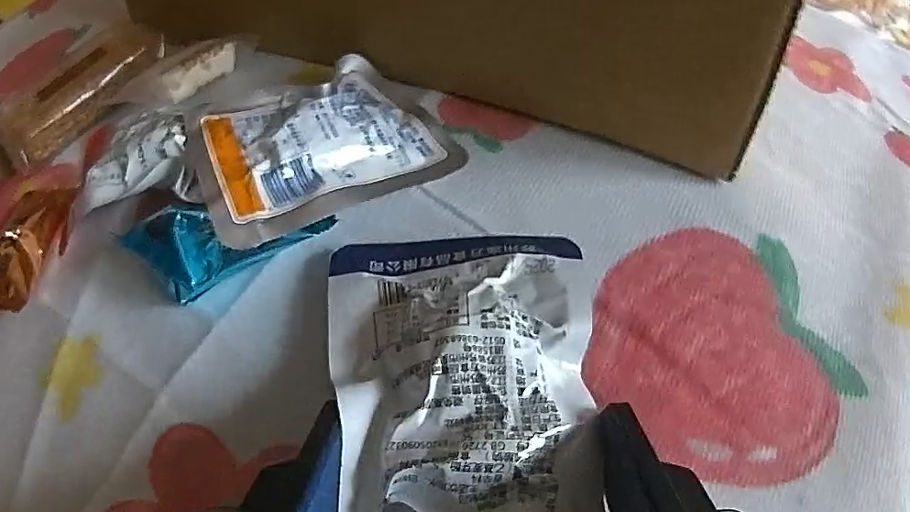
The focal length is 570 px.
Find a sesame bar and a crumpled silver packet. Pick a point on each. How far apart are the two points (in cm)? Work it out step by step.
Sesame bar: at (70, 102), depth ≈ 18.0 cm
Crumpled silver packet: at (464, 386), depth ≈ 11.0 cm
Gap across the image ≈ 18.8 cm
Depth gap = 18.0 − 11.0 = 7.0 cm
Distance = √(gap across the image² + depth gap²) = √(18.8² + 7.0²) = 20.1 cm
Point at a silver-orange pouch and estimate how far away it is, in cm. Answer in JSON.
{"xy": [317, 157], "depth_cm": 15.7}
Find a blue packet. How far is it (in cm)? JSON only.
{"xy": [198, 253], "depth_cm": 13.9}
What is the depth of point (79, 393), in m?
0.13
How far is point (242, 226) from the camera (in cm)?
13.9
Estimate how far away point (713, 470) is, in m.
0.12
